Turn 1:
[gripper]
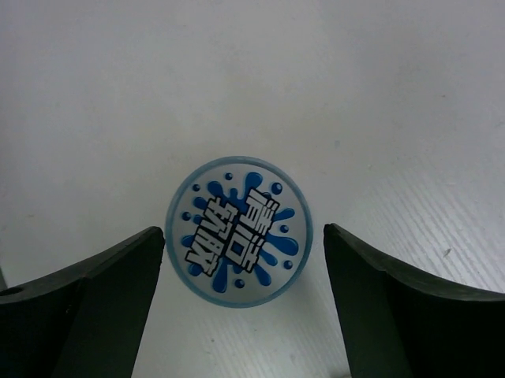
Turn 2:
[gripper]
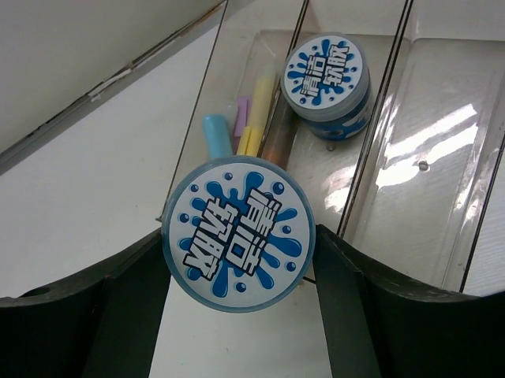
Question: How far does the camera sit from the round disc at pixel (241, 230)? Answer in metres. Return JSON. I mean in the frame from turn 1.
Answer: {"answer_m": 0.131}

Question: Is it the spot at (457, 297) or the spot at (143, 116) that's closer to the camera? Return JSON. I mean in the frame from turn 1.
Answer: {"answer": "spot at (457, 297)"}

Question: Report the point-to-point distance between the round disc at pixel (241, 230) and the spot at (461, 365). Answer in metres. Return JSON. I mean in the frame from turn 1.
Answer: {"answer_m": 0.088}

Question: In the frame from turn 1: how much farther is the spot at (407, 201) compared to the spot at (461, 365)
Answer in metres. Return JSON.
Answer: {"answer_m": 0.124}

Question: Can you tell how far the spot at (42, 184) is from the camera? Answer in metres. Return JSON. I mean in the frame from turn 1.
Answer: {"answer_m": 0.229}

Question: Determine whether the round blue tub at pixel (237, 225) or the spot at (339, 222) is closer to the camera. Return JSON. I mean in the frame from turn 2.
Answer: {"answer": "round blue tub at pixel (237, 225)"}

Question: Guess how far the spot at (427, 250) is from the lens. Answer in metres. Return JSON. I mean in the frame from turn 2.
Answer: {"answer_m": 0.248}

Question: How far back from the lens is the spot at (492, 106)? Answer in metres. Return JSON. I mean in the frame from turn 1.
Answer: {"answer_m": 0.177}

